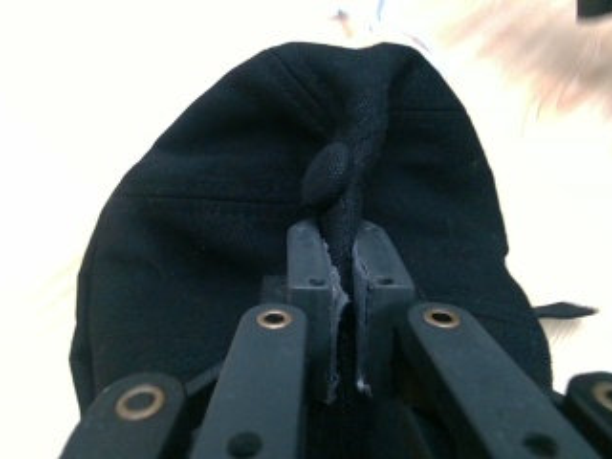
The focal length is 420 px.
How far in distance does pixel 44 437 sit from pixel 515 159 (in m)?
0.31

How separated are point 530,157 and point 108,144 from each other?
0.928ft

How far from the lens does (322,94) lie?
14.4cm

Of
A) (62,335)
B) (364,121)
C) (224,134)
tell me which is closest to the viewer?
(364,121)

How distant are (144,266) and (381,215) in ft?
0.29

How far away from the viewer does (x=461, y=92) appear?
1.074 ft

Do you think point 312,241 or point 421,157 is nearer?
point 312,241

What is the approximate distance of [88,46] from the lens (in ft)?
1.00

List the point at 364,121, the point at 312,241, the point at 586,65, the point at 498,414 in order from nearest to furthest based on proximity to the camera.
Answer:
the point at 498,414, the point at 312,241, the point at 364,121, the point at 586,65

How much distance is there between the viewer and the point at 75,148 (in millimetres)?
248

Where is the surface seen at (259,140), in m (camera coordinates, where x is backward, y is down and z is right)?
(-0.155, -0.033, -0.018)

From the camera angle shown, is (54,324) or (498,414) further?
(54,324)

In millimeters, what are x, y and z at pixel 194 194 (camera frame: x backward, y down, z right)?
(-139, -12, -38)

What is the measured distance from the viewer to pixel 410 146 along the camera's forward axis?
16.9cm

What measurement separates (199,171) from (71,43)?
244 millimetres

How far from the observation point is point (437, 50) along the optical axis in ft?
1.17

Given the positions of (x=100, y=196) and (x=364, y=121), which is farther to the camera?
(x=100, y=196)

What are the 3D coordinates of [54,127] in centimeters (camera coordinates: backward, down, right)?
(-25.5, -6.5, -16.0)

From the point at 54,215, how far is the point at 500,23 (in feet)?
1.35

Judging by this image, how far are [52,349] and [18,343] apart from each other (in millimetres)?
16

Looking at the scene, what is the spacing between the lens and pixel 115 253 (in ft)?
0.46

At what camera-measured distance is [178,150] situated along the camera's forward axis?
0.504ft

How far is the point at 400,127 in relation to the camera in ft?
0.55
